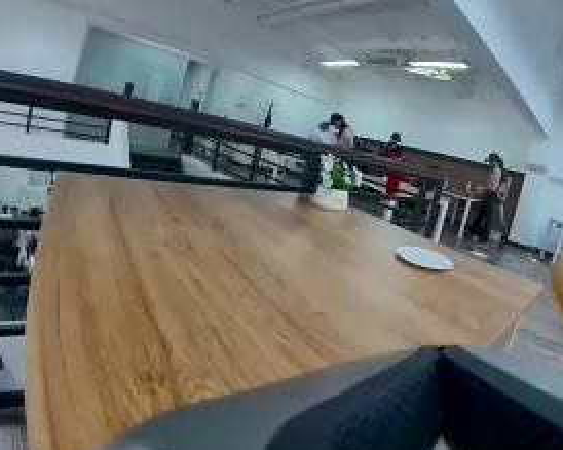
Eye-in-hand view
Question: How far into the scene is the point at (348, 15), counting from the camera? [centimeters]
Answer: around 471.9 centimeters

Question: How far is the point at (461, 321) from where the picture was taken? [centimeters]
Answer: around 45.5 centimeters

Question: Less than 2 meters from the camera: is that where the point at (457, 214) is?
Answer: no

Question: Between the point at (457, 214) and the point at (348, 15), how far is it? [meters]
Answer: around 4.173 meters

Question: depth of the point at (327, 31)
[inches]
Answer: around 227.1 inches

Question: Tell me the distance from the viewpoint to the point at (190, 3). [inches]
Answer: around 213.8 inches

